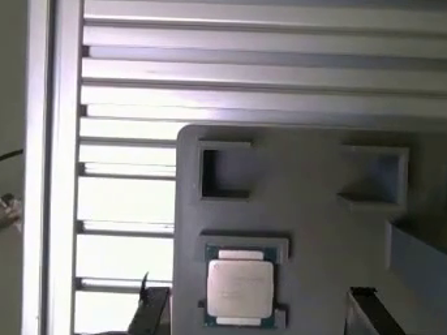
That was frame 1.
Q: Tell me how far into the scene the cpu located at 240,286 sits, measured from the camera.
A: The cpu located at 240,286 sits about 334 millimetres away.
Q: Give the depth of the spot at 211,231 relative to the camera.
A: 345 millimetres.
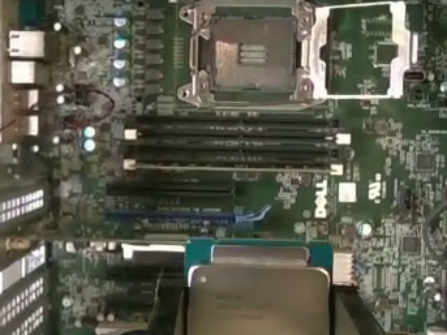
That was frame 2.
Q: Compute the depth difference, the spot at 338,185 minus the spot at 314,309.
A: Roughly 206 millimetres farther from the camera.
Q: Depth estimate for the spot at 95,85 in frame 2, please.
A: The spot at 95,85 in frame 2 sits about 360 millimetres away.
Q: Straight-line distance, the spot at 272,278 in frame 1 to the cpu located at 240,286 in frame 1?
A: 21 millimetres or so.
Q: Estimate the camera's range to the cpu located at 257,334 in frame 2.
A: Somewhere near 158 millimetres.
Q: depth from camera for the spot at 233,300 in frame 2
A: It's roughly 158 millimetres from the lens.
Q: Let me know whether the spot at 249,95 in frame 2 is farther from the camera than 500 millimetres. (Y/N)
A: N
